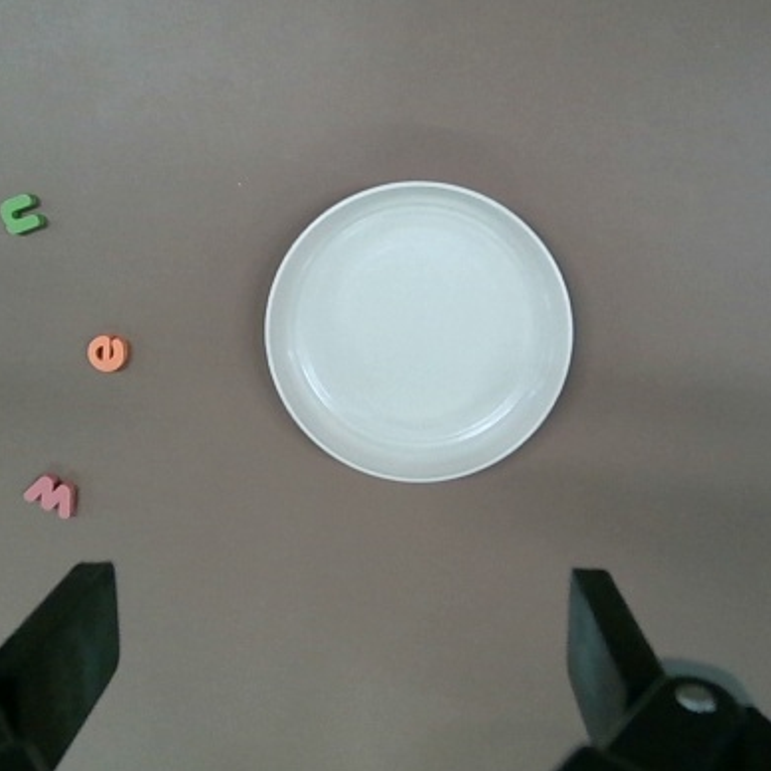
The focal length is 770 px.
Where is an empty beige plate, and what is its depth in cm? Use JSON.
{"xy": [420, 328], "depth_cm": 51.6}
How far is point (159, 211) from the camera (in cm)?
51.8
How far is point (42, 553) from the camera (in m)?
0.564
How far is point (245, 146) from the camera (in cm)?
50.7
